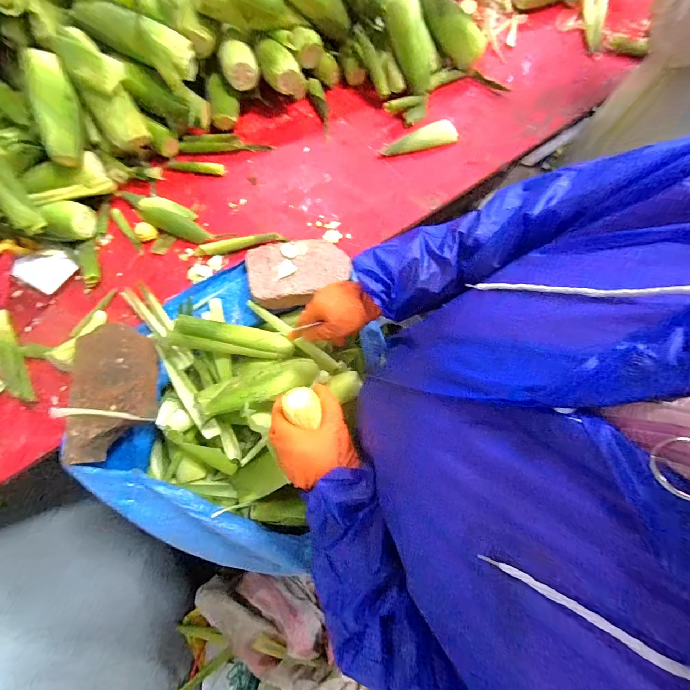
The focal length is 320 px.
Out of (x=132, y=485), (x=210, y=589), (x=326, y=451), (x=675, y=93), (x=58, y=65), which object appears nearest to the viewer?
(x=326, y=451)

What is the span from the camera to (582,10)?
83.9cm

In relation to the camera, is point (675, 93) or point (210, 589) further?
point (210, 589)

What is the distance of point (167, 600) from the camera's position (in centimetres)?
94.2

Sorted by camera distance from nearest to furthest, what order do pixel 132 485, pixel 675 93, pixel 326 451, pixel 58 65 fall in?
pixel 326 451
pixel 132 485
pixel 58 65
pixel 675 93

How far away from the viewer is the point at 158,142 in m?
0.649

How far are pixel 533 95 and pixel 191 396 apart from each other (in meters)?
1.059

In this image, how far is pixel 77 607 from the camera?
728 millimetres

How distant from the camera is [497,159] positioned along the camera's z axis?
74.1 cm

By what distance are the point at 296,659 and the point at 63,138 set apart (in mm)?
1090

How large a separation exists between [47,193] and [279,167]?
0.421 m

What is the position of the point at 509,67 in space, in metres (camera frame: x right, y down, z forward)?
(0.416, -0.702, 0.822)

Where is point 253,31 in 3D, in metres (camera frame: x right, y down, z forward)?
(-0.185, -0.634, 0.656)

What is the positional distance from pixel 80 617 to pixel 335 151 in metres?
1.192

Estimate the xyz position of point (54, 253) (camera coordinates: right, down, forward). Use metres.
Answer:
(-0.542, -0.170, 0.605)

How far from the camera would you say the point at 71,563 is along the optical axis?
76.5 centimetres

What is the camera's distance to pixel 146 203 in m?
0.611

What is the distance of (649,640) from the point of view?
0.126 metres

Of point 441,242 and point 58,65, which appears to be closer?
point 441,242

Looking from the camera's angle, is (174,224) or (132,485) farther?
(174,224)

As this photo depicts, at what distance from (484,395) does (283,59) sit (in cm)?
79.8

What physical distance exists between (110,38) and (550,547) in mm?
943

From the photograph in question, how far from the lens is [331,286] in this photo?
444 mm
